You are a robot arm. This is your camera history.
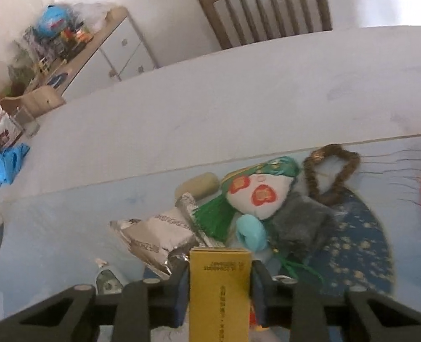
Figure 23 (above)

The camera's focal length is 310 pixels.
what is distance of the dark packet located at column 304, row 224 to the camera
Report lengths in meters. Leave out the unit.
0.253

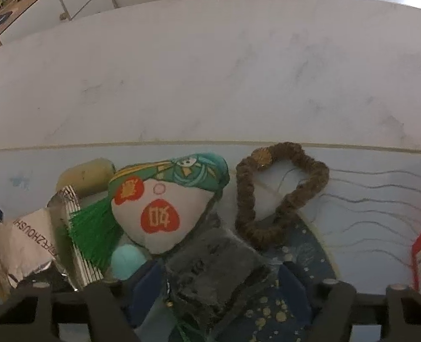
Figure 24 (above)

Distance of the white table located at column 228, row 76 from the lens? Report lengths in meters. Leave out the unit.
0.289

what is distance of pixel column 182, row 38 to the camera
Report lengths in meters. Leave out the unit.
0.349

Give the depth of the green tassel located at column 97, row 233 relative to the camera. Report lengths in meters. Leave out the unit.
0.203

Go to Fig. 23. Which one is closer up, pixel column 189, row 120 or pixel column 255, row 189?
pixel column 255, row 189

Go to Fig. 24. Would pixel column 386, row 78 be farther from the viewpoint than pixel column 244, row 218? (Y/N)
Y

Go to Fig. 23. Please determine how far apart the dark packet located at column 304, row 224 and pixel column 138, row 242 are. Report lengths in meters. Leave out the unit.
0.151

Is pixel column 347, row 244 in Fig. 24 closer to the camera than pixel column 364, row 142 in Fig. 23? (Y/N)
Y

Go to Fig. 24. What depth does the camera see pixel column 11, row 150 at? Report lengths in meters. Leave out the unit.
0.301

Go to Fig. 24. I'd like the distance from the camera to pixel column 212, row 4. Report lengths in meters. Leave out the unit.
0.394

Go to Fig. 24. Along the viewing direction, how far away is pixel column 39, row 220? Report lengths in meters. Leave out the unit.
0.185

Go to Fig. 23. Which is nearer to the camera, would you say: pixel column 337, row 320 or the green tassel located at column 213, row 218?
pixel column 337, row 320

